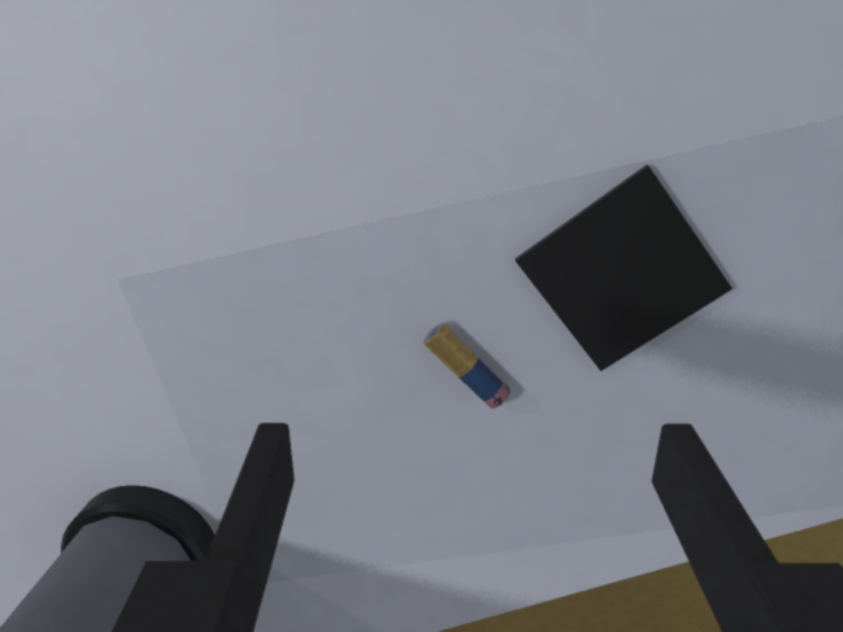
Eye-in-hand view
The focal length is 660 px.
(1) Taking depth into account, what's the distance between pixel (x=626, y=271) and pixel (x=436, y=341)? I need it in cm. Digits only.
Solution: 9.6
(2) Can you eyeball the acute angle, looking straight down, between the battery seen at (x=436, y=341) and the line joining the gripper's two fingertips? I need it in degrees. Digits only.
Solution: 45
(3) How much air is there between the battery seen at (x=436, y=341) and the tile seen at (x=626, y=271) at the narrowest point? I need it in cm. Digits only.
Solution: 4.2
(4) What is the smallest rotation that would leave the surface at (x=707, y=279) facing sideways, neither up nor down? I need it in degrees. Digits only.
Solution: 90
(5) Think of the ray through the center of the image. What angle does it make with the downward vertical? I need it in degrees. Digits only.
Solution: 22
